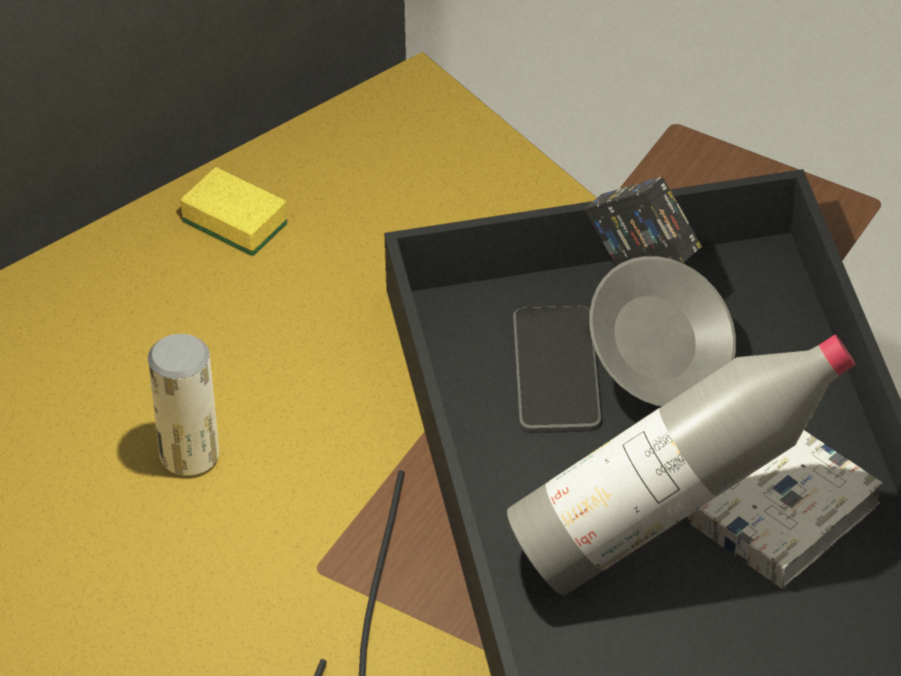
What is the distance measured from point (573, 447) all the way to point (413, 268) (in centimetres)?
24.6

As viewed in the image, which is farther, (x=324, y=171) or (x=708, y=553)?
(x=324, y=171)

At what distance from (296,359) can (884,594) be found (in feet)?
1.916

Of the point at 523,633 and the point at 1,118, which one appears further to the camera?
the point at 1,118

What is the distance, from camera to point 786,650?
2525mm

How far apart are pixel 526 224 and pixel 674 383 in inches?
8.53

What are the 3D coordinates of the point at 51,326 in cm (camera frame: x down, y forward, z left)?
(-1.0, 280.1, 37.0)

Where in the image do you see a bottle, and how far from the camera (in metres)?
(672, 462), 2.483 metres

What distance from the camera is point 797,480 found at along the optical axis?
103.11 inches

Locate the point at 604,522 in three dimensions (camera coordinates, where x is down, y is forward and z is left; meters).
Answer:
(0.153, 2.497, -0.128)

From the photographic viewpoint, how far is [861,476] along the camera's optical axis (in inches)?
103.19

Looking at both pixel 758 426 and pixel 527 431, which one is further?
pixel 527 431

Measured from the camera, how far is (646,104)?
426.0 cm

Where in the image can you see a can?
[184, 404]

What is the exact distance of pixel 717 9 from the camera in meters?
4.402

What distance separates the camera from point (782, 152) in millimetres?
4187

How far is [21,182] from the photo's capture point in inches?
112.92

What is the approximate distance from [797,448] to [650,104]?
1671mm

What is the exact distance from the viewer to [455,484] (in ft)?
8.403
